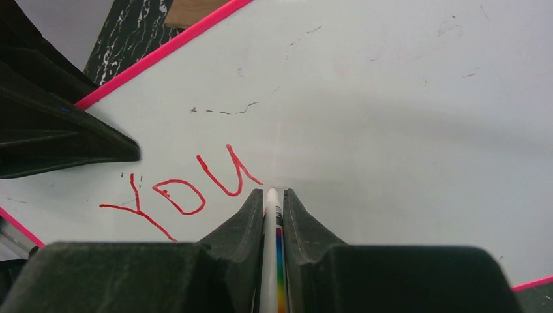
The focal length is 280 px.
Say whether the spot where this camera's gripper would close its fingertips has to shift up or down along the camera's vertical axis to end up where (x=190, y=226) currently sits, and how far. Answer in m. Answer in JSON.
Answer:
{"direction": "down", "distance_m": 0.035}

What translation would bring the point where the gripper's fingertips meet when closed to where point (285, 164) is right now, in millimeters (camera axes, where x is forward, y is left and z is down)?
(46, -14, -14)

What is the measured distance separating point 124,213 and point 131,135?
6.7 centimetres

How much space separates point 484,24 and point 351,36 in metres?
0.075

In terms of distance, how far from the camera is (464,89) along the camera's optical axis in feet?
0.559

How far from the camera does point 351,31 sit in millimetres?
160

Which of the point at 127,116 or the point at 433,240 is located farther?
the point at 433,240

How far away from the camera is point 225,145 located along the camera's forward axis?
19.3 cm

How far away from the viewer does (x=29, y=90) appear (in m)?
0.148

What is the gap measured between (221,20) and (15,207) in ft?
0.702

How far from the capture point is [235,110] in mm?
182

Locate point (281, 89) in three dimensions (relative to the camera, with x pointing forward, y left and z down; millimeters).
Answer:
(175, -3, -43)

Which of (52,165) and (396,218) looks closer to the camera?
(52,165)

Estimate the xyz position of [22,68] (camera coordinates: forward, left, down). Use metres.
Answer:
(0.164, 0.149, -0.053)

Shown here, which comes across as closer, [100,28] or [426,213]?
[426,213]

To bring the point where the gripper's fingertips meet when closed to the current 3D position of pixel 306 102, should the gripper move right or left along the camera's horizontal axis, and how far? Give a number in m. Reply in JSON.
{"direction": "right", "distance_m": 0.026}

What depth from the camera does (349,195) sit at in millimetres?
202

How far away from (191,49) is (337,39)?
3.38 inches

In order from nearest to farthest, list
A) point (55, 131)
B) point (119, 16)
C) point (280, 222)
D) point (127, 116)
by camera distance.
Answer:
point (280, 222) < point (55, 131) < point (127, 116) < point (119, 16)

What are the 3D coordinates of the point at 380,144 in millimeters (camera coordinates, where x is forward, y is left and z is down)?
(186, -68, -10)

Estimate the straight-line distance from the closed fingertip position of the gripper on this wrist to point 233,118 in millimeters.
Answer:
60

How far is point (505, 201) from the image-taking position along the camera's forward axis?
7.66 inches

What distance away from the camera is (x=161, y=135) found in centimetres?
19.2

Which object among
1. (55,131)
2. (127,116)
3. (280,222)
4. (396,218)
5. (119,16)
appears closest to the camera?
(280,222)

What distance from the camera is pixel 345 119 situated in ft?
0.590

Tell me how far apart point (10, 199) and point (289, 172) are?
0.215m

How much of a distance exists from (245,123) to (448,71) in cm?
12.8
